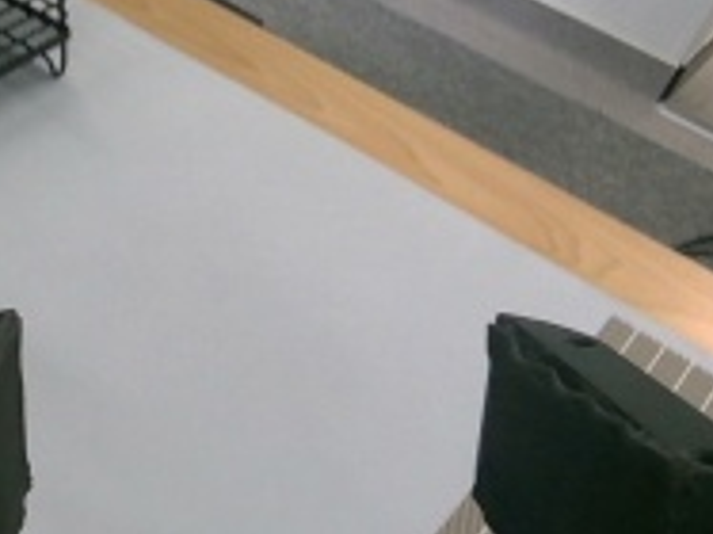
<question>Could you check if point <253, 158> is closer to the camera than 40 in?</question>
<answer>Yep</answer>
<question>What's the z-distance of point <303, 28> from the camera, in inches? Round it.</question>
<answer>Around 69 in.</answer>
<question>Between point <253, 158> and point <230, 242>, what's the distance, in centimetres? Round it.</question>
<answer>Around 6 cm, point to point.</answer>
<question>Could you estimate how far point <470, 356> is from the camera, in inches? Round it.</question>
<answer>The camera is 15 in from point <470, 356>.</answer>
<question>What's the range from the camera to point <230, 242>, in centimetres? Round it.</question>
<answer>It's about 38 cm away.</answer>
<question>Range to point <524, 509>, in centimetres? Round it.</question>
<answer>Somewhere near 9 cm.</answer>
